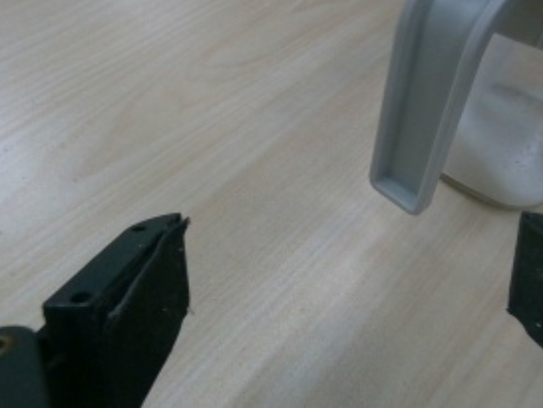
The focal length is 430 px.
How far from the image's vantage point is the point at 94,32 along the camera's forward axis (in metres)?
0.269

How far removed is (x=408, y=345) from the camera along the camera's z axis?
137 millimetres

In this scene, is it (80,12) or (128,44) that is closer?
(128,44)

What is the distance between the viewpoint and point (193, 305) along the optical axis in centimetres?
15.5

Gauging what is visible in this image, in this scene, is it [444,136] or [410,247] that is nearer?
[444,136]

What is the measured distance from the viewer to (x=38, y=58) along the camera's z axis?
0.258m

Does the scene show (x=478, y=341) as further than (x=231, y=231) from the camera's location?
No

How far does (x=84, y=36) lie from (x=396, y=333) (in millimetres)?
244

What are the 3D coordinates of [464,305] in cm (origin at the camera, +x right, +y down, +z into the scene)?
(6.6, 3.5, 14.2)

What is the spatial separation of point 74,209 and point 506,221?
0.175 m

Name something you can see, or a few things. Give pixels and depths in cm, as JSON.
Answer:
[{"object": "lid", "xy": [432, 86], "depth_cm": 11.1}]

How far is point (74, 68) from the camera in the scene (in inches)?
9.77

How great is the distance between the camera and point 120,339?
2.72 inches

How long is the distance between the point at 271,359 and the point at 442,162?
82mm

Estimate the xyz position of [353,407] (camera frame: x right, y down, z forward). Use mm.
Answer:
(25, 61, 128)

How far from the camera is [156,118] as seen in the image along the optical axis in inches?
8.53

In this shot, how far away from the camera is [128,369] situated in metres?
0.072
